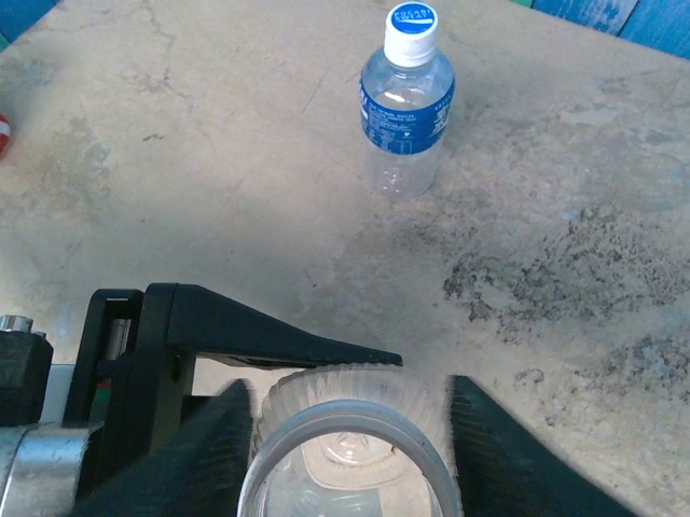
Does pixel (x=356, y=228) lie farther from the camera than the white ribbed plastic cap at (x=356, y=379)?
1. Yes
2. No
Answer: 1. Yes
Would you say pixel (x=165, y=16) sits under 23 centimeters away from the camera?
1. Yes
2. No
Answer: 2. No
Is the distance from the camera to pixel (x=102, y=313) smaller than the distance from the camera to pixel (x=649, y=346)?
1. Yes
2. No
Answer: 1. Yes
